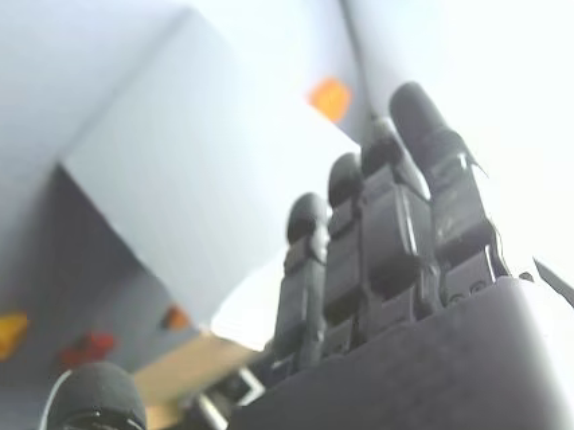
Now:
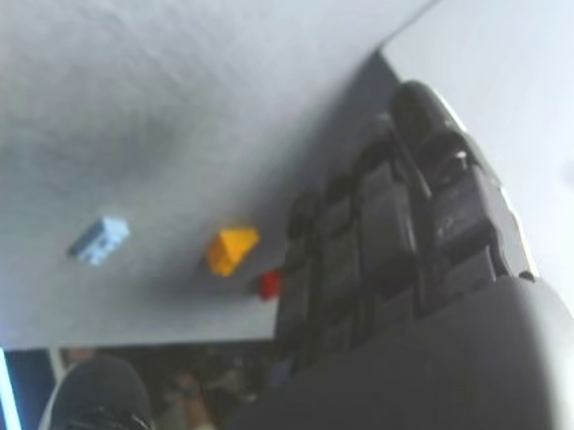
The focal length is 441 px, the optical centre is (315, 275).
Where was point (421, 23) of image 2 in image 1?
[84, 143]
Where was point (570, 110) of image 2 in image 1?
[173, 191]
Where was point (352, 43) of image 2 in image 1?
[35, 163]
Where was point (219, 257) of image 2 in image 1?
out of view
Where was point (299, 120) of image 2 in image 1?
[16, 220]
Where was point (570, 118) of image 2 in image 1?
[174, 196]
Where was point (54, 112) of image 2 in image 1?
out of view
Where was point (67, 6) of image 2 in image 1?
out of view
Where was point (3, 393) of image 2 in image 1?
out of view
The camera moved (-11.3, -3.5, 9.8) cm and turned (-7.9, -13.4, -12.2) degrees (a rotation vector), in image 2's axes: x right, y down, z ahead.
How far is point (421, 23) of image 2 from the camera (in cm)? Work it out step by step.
Same point in image 1: (84, 143)
Lens distortion: small
Without the rotation = (84, 143) rotated by (7.9, 13.4, 12.2) degrees = (231, 53)
Disparity in x = 231 - 421 = -190 px
Pixels from centre = 231 - 315 = -84 px
Depth = (focal length * move right - pixels from centre * move ahead) / disparity = (441 * (-11.3) - (-84) * 9.8) / (-190) = (-4983.3 - (-823.2)) / (-190) = -4160.1 / (-190) = 21.9 cm
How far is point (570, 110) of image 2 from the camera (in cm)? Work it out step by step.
Same point in image 1: (173, 191)
Lens distortion: small
Without the rotation = (173, 191) rotated by (7.9, 13.4, 12.2) degrees = (304, 113)
Disparity in x = 304 - 570 = -266 px
Pixels from centre = 304 - 315 = -11 px
Depth = (focal length * move right - pixels from centre * move ahead) / disparity = (441 * (-11.3) - (-11) * 9.8) / (-266) = (-4983.3 - (-107.8)) / (-266) = -4875.5 / (-266) = 18.3 cm
